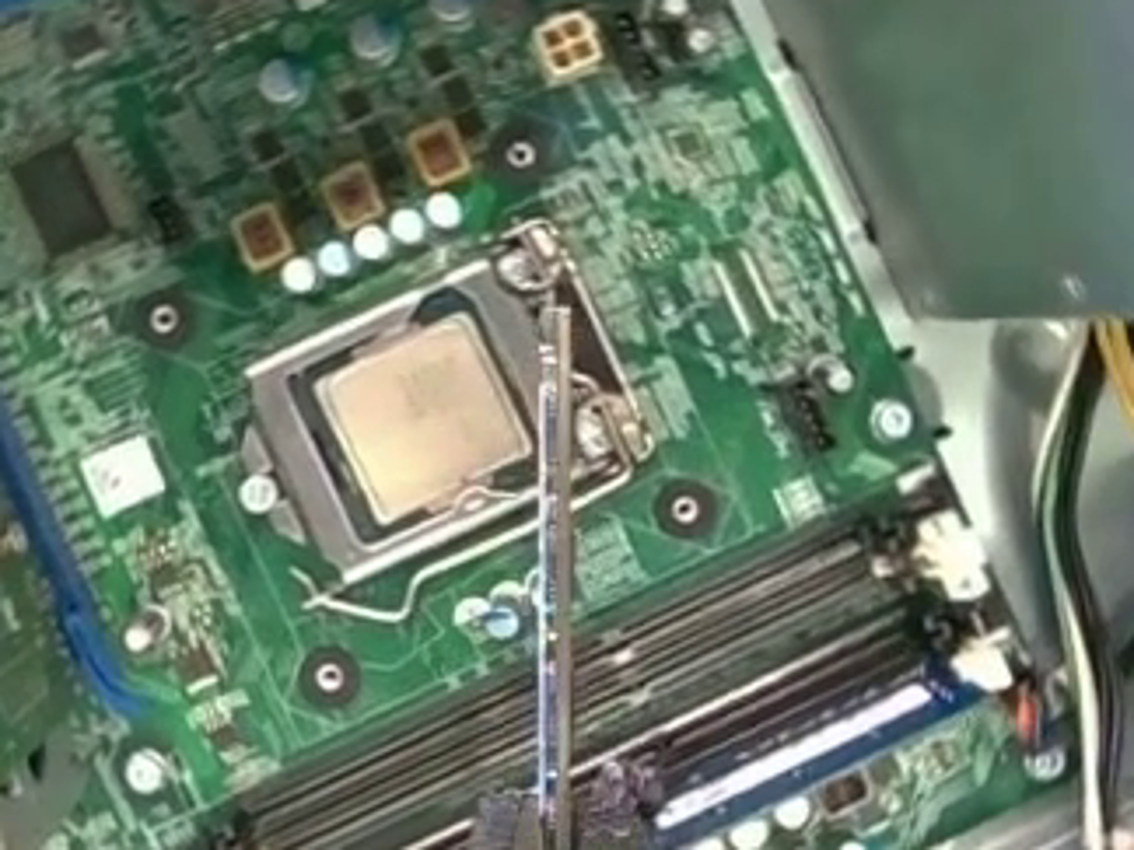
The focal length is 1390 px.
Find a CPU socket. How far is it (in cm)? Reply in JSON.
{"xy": [393, 431], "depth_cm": 26.0}
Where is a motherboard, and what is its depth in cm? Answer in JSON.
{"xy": [22, 379], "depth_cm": 26.5}
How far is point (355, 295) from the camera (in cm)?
26.4
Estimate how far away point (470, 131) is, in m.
0.266
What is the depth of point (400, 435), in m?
0.260
